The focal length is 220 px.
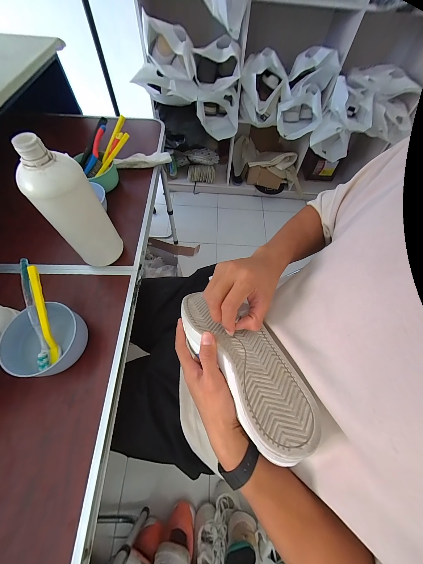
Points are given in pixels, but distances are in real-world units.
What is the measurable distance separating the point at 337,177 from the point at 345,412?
153.1 cm

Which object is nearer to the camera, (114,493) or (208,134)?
(114,493)

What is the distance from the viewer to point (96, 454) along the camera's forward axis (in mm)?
309

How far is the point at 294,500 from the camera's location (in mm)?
235

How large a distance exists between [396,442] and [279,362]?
11.7 centimetres

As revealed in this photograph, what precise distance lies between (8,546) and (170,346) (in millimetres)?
296

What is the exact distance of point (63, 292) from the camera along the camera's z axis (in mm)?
416

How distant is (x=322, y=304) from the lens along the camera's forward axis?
0.872 feet

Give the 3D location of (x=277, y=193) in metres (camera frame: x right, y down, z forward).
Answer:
(0.403, -0.545, 1.321)

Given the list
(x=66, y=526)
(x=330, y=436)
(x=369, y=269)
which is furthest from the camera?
(x=66, y=526)

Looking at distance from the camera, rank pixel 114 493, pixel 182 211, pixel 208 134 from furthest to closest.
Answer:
pixel 182 211 → pixel 208 134 → pixel 114 493

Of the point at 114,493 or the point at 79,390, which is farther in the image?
the point at 114,493

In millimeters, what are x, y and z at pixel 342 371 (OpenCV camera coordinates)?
(131, 90, 216)

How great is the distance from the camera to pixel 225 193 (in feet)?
4.48

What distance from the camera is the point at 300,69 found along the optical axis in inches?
33.56

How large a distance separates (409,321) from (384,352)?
0.03 meters

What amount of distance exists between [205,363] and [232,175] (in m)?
1.25

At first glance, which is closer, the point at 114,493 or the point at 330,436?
the point at 330,436

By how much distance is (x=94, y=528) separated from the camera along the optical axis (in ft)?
0.94

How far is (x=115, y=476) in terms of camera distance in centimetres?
77.9

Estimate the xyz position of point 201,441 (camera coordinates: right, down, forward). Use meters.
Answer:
(-0.015, 0.246, 0.333)

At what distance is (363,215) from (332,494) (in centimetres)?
30.9

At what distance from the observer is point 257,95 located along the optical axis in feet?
3.02
